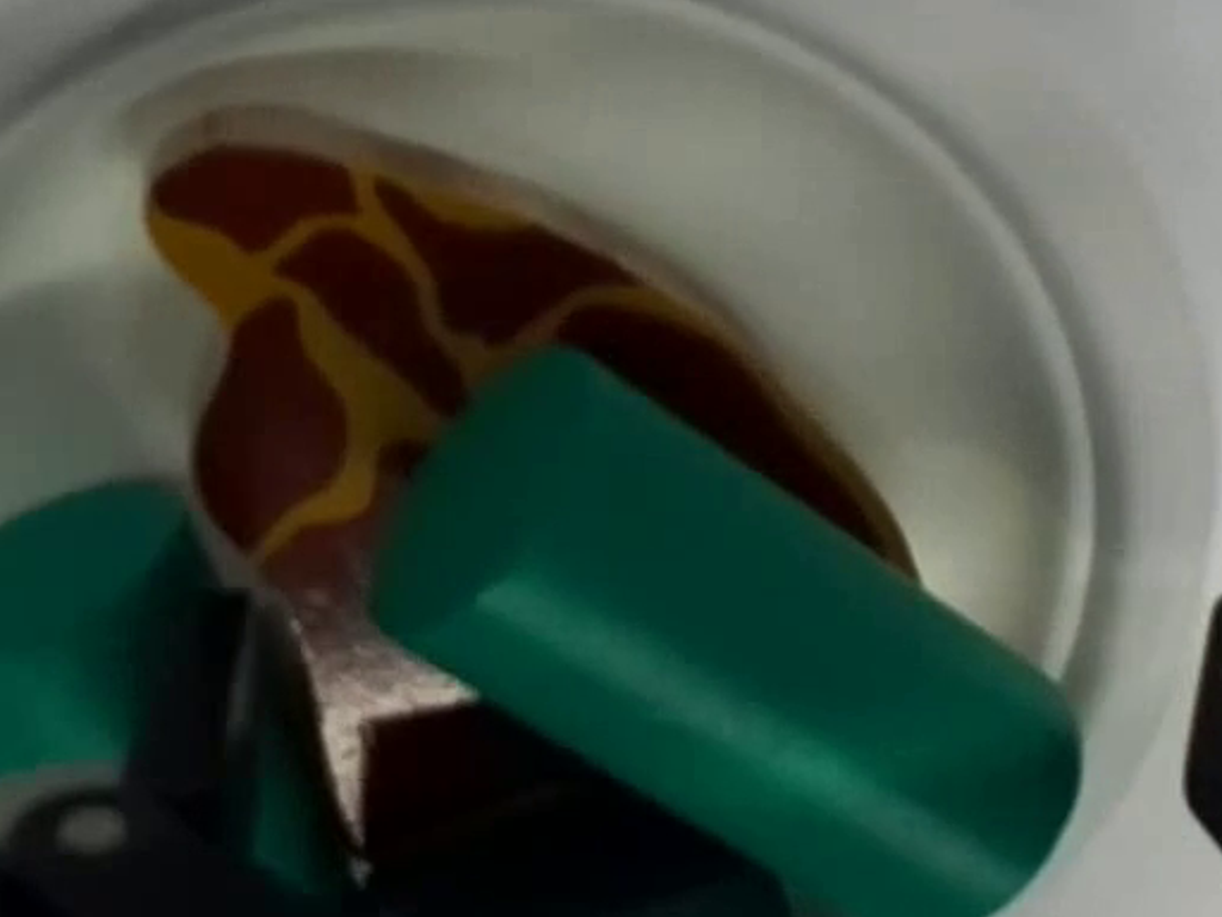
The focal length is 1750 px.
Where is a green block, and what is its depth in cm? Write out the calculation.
Pixel: (619, 581)
Opposite edges: (431, 456), (1034, 872)
Span in pixels = sqrt((1034 - 431)**2 + (872 - 456)**2) = 733 px
Real span ~ 6.4 cm
Distance from the camera = focal length * real span / span in pixels = 1750 * 6.4 / 733 = 15.3 cm
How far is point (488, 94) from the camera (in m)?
0.160
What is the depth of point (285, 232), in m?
0.155
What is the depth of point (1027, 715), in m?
0.154
